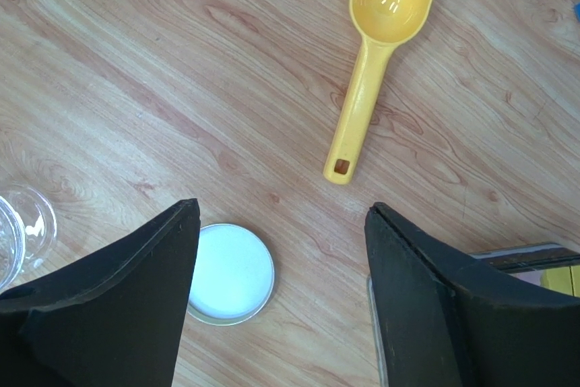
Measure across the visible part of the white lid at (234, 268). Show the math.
Actual size ~ 8.4 cm
Edge pixels: (225, 324), (242, 228)
Size in the image = sqrt((242 - 225)**2 + (324 - 228)**2) = 97 px
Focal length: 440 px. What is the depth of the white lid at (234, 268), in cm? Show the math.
Distance = focal length * actual size / size in the image = 440 * 8.4 / 97 = 38.1 cm
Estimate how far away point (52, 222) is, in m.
0.37
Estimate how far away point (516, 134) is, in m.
0.36
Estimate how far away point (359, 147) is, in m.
0.34
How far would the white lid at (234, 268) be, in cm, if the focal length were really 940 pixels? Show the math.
Distance = focal length * actual size / size in the image = 940 * 8.4 / 97 = 81.4 cm
